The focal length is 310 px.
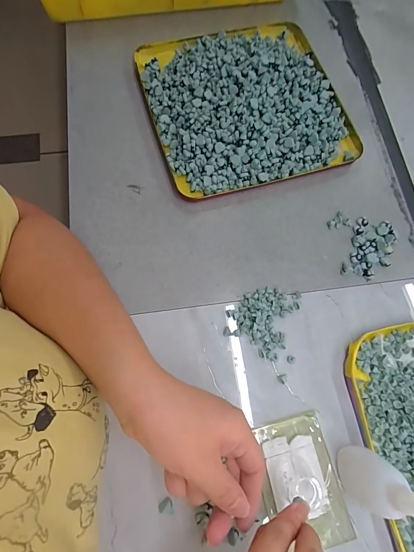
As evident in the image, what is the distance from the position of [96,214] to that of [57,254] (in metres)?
0.105

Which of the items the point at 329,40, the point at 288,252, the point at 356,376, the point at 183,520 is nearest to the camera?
the point at 183,520

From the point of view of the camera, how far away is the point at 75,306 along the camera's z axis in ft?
0.755

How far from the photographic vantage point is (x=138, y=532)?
0.267 metres

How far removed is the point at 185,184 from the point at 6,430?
0.922 feet

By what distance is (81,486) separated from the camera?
0.211m

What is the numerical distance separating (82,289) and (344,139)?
0.357 metres

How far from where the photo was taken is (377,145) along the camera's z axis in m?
0.399

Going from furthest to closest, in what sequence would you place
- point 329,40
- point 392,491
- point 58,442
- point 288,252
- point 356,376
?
point 329,40 → point 288,252 → point 356,376 → point 392,491 → point 58,442

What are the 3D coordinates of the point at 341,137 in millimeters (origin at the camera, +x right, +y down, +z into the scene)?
(168, -172, 384)

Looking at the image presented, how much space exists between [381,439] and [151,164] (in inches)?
15.08

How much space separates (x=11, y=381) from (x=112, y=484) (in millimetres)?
152

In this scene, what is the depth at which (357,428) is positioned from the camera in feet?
0.972

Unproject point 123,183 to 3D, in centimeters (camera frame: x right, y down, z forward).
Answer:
(-9.9, -10.9, 36.6)

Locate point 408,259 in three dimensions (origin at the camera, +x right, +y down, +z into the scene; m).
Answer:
(0.231, -0.019, 0.353)

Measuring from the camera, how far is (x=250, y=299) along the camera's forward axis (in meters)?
0.325

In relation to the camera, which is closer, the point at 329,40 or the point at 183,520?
the point at 183,520

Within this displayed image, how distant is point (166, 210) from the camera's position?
0.357 metres

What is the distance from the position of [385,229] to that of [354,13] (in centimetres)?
35.6

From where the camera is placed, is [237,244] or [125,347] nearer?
[125,347]

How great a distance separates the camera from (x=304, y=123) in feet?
1.214

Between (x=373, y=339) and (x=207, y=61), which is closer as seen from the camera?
(x=373, y=339)

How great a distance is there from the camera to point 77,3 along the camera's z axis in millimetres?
403
